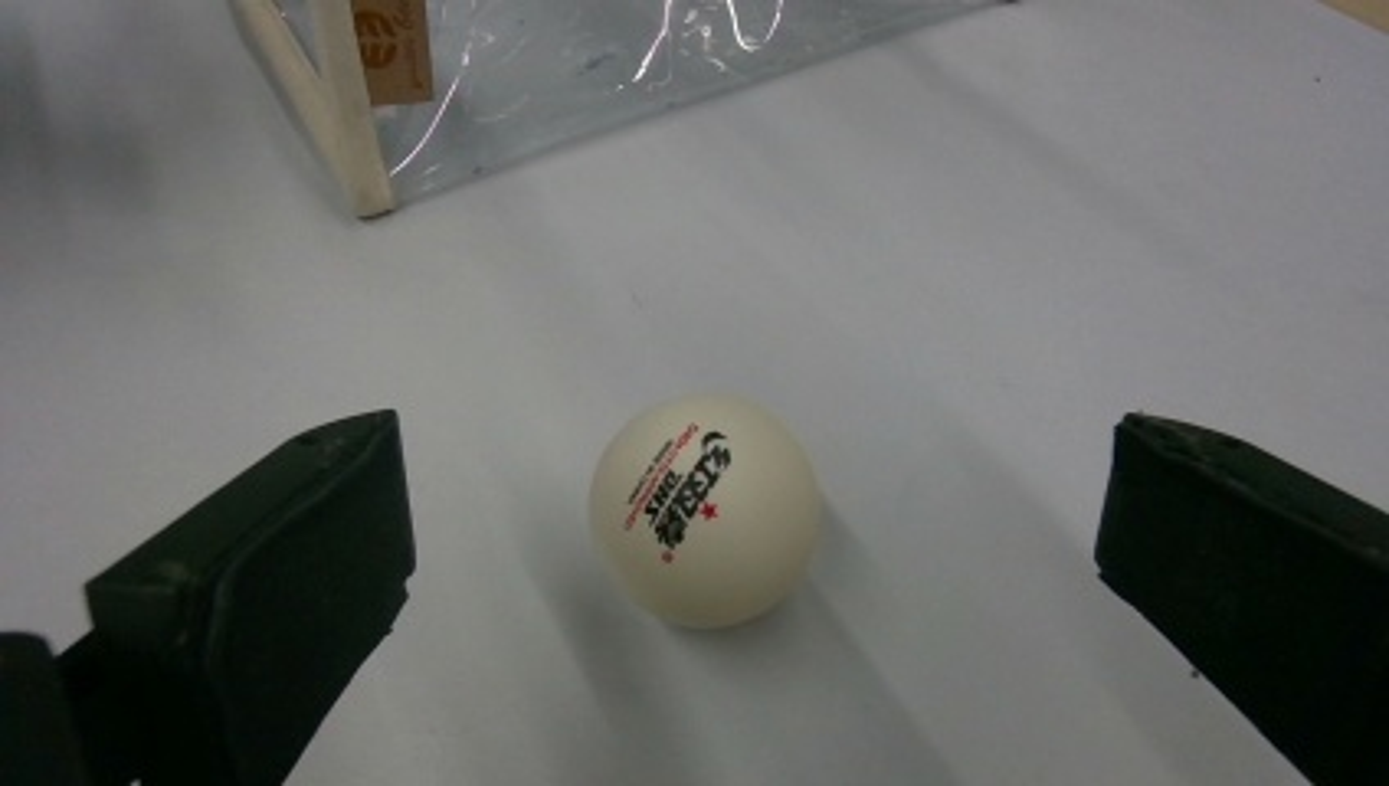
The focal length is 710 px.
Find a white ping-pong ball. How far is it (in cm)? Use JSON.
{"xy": [705, 492], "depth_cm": 10.4}
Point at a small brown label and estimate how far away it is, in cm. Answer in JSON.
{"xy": [388, 73], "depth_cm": 18.1}
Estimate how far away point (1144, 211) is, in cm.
20.1
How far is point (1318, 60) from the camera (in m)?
0.247
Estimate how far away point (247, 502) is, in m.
0.065
